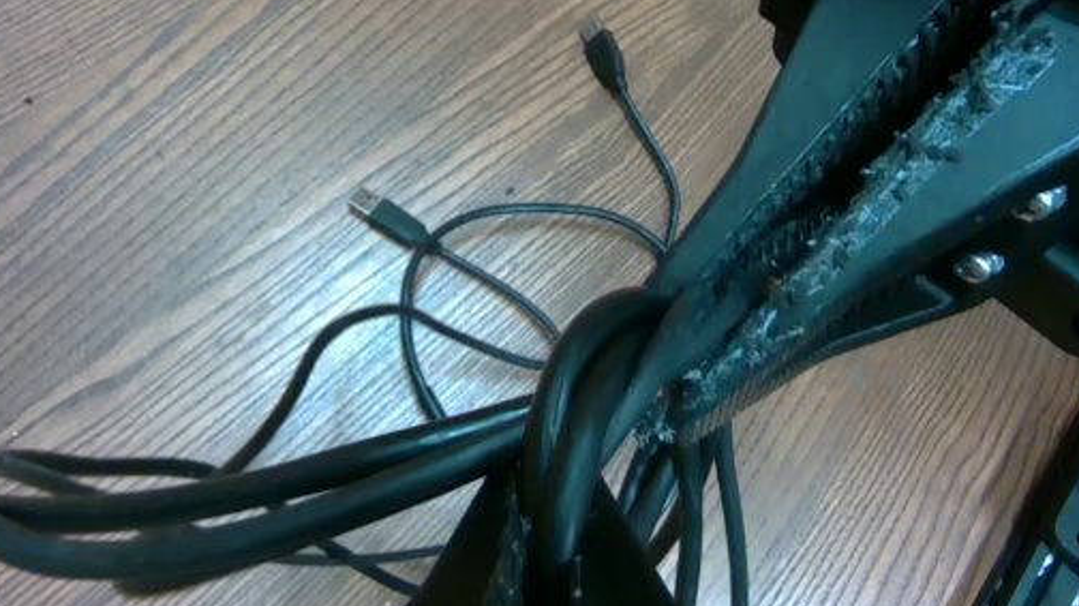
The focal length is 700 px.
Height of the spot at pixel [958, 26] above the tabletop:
10.1 in
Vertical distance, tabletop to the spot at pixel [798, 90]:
9.7 in
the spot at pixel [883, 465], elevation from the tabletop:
0.0 in
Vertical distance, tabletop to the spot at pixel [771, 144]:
9.6 in
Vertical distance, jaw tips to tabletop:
9.0 in
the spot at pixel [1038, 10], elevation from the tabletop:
10.4 in
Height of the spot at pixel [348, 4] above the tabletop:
0.0 in
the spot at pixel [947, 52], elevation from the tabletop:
10.0 in
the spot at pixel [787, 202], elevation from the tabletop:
9.5 in
